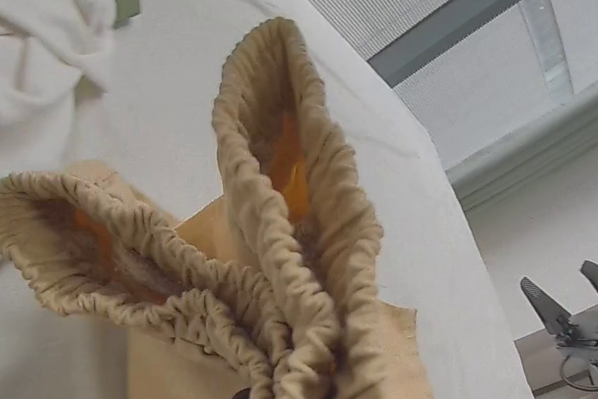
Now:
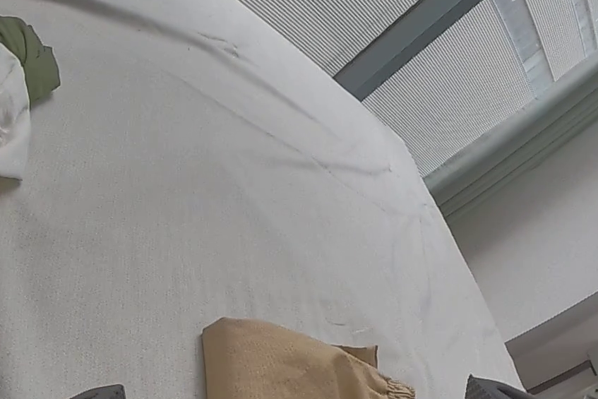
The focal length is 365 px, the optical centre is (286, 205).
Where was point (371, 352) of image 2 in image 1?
[412, 314]
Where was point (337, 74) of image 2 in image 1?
[370, 59]
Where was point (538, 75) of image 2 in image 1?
[559, 86]
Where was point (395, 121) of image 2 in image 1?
[418, 113]
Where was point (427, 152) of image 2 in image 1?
[445, 148]
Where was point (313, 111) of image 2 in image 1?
[353, 87]
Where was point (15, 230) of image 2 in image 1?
[97, 139]
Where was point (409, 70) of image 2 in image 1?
[442, 62]
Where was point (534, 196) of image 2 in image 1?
[550, 201]
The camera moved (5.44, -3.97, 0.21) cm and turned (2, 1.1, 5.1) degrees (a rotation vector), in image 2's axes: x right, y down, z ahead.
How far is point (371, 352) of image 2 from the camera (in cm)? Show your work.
Same point in image 1: (412, 314)
Lens distortion: too large to triangulate
Depth by eye ≈ 39.2 cm
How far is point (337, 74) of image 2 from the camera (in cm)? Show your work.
Same point in image 1: (370, 59)
Lens distortion: too large to triangulate
Depth by eye ≈ 145.7 cm
